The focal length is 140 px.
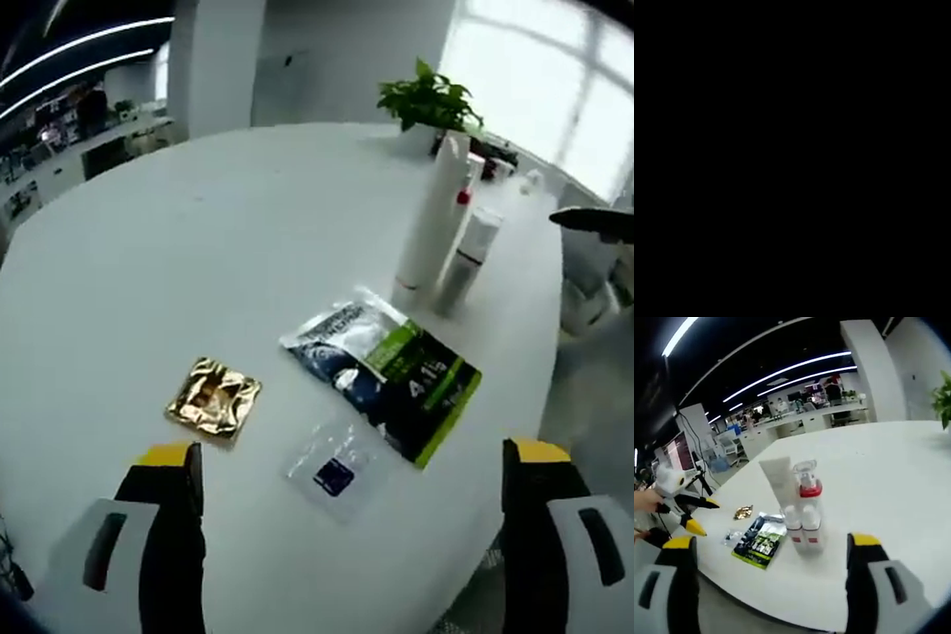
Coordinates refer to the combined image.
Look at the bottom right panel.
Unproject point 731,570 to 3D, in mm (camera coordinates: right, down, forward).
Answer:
(-129, 217, 237)

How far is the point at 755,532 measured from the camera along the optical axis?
332 millimetres

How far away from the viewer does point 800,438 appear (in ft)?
3.466

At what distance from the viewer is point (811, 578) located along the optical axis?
0.196 m

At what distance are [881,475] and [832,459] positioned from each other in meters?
0.240

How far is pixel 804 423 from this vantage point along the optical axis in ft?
7.766

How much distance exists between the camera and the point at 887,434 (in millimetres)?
642

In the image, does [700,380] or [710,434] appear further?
[710,434]

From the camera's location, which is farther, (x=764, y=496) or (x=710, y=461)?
(x=710, y=461)

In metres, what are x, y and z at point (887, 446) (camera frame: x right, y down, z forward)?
(0.449, -0.130, 0.527)

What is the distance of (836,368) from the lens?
153.95 inches

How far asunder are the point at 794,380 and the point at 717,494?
532.4cm

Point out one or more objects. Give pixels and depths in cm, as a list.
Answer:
- tube (782, 485): 23.4 cm

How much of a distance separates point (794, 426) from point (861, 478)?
3.817 m

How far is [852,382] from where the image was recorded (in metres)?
4.084

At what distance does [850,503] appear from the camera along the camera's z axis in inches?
13.18

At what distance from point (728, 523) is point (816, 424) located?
2255 millimetres

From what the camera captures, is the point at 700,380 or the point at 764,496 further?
the point at 700,380
